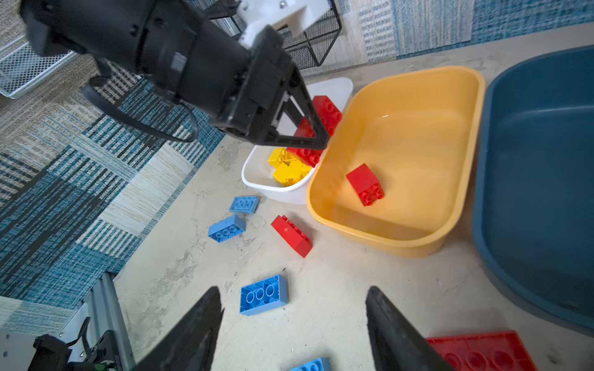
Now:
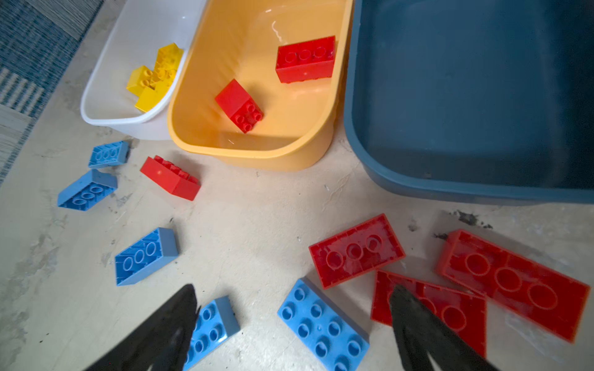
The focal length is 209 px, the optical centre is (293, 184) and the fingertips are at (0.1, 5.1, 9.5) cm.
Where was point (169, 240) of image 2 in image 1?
[283, 288]
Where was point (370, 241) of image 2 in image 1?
[497, 357]
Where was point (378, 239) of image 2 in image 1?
[508, 358]
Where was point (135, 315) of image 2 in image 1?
[243, 344]
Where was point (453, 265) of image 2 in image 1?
out of view
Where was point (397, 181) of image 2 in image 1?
[534, 302]
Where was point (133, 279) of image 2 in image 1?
[251, 311]
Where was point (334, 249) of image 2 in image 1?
[452, 351]
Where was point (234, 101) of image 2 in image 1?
[364, 181]
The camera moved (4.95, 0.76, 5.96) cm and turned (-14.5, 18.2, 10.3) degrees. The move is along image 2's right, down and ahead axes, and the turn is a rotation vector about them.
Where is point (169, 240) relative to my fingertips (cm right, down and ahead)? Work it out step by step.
In image 1: (283, 288)
Lens distortion: small
Without the rotation = (283, 288) rotated by (14.5, -18.2, -10.3) degrees = (231, 238)
Disparity in x = 231 - 169 = 62 px
Pixels from centre = 231 - 293 = -62 px
Depth = (focal length * move right - pixels from centre * move ahead) / disparity = (209 * 4.95 - (-62) * 5.96) / 62 = (1034.55 - (-369.52)) / 62 = 1404.07 / 62 = 22.6 cm
Right of the camera: about -13.5 cm
Down from the camera: about 5.8 cm
From the fingertips = (right, down, depth) - fingertips = (-13.5, 5.8, 22.6) - (0.1, 5.1, 9.5) = (-13.6, 0.7, 13.1) cm
If I closed now, would that point be between the fingertips? no
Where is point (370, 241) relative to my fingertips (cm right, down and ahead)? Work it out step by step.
In image 1: (497, 357)
Lens distortion: small
Without the rotation = (497, 357) rotated by (14.5, -18.2, -10.3) degrees = (395, 237)
Disparity in x = 395 - 370 = 25 px
Pixels from centre = 395 - 293 = 102 px
Depth = (focal length * move right - pixels from centre * move ahead) / disparity = (209 * 4.95 - 102 * 5.96) / 25 = (1034.55 - 607.92) / 25 = 426.63 / 25 = 17.1 cm
Right of the camera: about 6.4 cm
Down from the camera: about 4.5 cm
From the fingertips = (right, down, depth) - fingertips = (6.4, 4.5, 17.1) - (0.1, 5.1, 9.5) = (6.3, -0.6, 7.6) cm
If I closed now, would that point be between the fingertips? no
